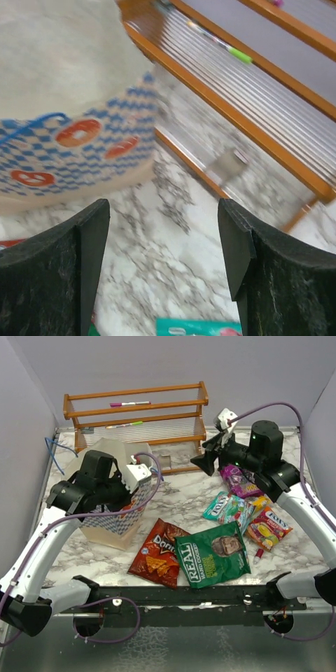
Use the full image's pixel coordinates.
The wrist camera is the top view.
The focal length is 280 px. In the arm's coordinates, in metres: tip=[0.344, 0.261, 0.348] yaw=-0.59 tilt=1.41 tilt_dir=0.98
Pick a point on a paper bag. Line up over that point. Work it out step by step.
Paper bag: pixel (71, 150)
Going straight down, the gripper lands at: (157, 287)
Offset right in the image ≈ -0.104 m
Offset up in the image ≈ 0.121 m
Image right, in the arm's axes = (cos(yaw), sin(yaw)) = (cos(-0.59), sin(-0.59)) = (0.831, -0.556)
Image up, in the arm's axes = (-sin(yaw), cos(yaw)) = (0.556, 0.831)
Move = offset right × image right + offset up × image up = -0.104 × (0.831, -0.556) + 0.121 × (0.556, 0.831) = (-0.019, 0.158) m
Target = tip + move = (0.344, 0.261) + (-0.019, 0.158) = (0.325, 0.419) m
Distance to move = √((-0.019)² + 0.158²) = 0.159 m
Lined up already (within 0.02 m)? 0.159 ≥ 0.02, so no
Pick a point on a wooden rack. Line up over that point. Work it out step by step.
Wooden rack: pixel (259, 91)
Going straight down, the gripper lands at: (157, 287)
Offset right in the image ≈ 0.154 m
Offset up in the image ≈ 0.268 m
Image right, in the arm's axes = (cos(yaw), sin(yaw)) = (cos(-0.59), sin(-0.59)) = (0.831, -0.556)
Image up, in the arm's axes = (-sin(yaw), cos(yaw)) = (0.556, 0.831)
Move = offset right × image right + offset up × image up = 0.154 × (0.831, -0.556) + 0.268 × (0.556, 0.831) = (0.277, 0.137) m
Target = tip + move = (0.344, 0.261) + (0.277, 0.137) = (0.621, 0.398) m
Distance to move = √(0.277² + 0.137²) = 0.309 m
Lined up already (within 0.02 m)? 0.309 ≥ 0.02, so no
